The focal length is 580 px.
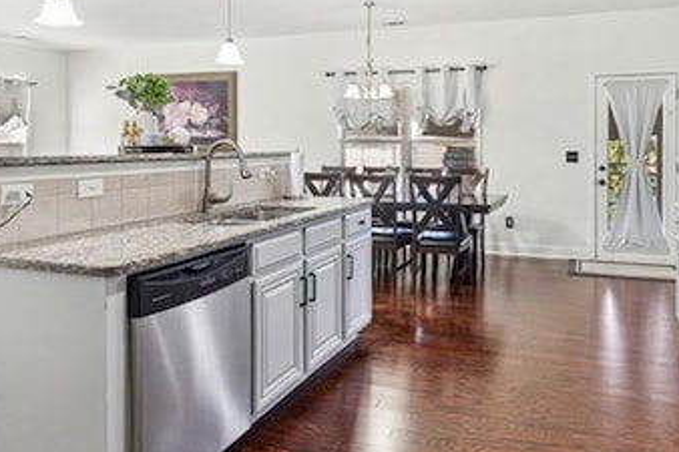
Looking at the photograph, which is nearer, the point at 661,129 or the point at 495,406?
the point at 495,406

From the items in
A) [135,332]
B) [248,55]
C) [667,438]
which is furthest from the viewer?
[248,55]

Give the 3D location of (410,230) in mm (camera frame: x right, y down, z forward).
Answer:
(643, 19, 5071)

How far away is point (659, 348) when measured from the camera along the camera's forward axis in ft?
11.1

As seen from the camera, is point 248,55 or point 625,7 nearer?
point 625,7

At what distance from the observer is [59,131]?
28.9ft

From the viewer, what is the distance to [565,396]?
112 inches

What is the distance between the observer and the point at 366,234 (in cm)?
353

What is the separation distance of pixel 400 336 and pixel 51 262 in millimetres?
2375

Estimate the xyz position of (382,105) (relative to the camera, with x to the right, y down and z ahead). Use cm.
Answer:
(52, -142, 660)

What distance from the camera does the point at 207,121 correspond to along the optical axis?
7.86 m

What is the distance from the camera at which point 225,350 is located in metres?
2.28

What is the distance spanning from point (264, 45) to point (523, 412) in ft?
19.3

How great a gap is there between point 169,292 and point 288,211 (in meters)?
1.27

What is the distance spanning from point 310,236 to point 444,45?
4.23 metres

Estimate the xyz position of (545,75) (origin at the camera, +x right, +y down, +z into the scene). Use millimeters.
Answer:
(2229, -1624, 5859)

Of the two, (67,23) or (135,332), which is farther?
(67,23)

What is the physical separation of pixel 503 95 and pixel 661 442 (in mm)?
4384

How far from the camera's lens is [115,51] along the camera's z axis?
331 inches

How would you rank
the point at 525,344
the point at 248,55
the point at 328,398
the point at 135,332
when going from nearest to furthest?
the point at 135,332, the point at 328,398, the point at 525,344, the point at 248,55

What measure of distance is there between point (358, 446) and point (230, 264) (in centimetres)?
94

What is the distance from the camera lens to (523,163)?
6097mm

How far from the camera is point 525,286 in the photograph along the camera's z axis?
4906 mm
